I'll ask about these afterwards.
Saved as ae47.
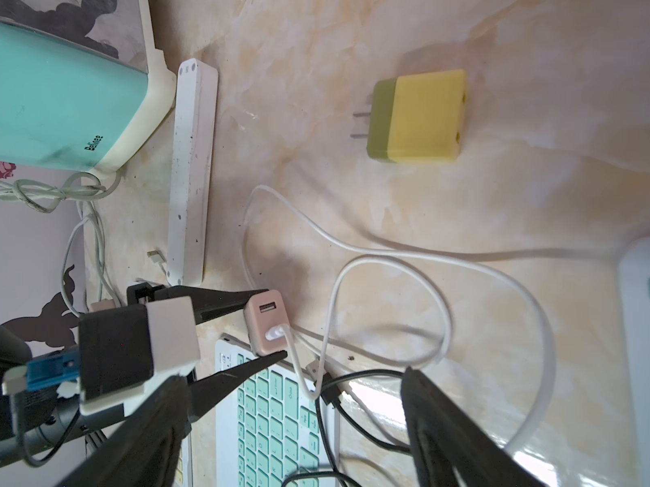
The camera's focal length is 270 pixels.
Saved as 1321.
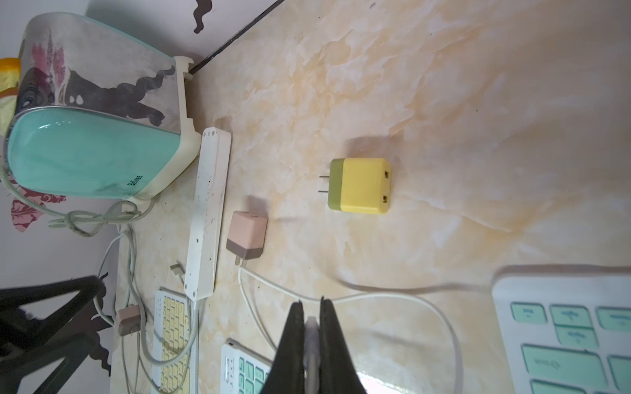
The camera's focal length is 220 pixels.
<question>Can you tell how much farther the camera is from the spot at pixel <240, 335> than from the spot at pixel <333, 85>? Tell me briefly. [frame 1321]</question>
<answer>Around 5.0 cm, I think.</answer>
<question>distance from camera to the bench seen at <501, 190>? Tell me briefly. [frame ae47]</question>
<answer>15.9 cm or so.</answer>
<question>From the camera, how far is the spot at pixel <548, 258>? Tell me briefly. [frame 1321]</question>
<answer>Around 13.0 cm.</answer>
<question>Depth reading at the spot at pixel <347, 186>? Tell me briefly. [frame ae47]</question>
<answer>Roughly 20.5 cm from the viewpoint.</answer>
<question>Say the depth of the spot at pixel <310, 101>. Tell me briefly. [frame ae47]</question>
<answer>Depth: 21.8 cm.</answer>
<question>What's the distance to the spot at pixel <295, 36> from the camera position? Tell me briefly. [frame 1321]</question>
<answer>Close to 26.9 cm.</answer>
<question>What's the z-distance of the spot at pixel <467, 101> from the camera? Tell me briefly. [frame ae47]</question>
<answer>Its depth is about 16.4 cm.</answer>
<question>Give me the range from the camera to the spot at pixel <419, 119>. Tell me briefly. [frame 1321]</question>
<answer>The depth is 17.9 cm.</answer>
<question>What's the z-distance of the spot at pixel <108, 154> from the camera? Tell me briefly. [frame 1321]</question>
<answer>The camera is 30.9 cm from the spot at pixel <108, 154>.</answer>
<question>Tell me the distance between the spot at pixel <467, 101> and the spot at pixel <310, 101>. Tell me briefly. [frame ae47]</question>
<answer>They're about 11.2 cm apart.</answer>
